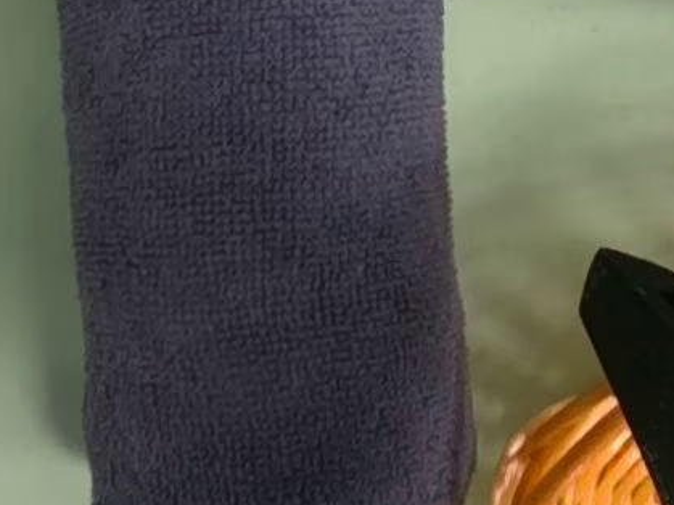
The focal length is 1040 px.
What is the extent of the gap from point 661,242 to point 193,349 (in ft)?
0.314

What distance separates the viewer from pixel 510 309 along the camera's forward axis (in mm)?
196

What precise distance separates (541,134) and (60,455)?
10.4 centimetres

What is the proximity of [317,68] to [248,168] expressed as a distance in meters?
0.015

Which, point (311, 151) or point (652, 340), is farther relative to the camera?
point (311, 151)

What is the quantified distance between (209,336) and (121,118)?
0.107 feet

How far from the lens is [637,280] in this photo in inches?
4.80

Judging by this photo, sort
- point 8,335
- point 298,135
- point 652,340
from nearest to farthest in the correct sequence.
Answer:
1. point 652,340
2. point 298,135
3. point 8,335

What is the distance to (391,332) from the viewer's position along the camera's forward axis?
14.7 cm

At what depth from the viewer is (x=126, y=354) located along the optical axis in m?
0.147

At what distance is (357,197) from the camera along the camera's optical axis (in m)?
0.142

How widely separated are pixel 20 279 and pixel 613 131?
10.7 centimetres

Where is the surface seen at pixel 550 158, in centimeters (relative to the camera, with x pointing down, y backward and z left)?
(-1.6, -19.4, -3.6)

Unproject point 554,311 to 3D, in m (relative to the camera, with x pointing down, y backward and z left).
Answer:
(0.011, -0.197, -0.037)

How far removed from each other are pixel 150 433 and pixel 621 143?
99 mm

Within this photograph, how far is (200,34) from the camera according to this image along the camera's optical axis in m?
0.136

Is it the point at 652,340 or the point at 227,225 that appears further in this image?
the point at 227,225

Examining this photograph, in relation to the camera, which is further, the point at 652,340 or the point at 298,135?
the point at 298,135

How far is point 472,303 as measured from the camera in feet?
0.638

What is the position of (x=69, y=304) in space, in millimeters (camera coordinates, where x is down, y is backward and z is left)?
(9, -183, 49)

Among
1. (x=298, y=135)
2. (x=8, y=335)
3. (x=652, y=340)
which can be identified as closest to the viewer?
(x=652, y=340)

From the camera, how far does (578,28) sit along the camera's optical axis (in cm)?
19.1

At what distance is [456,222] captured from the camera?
0.631 ft
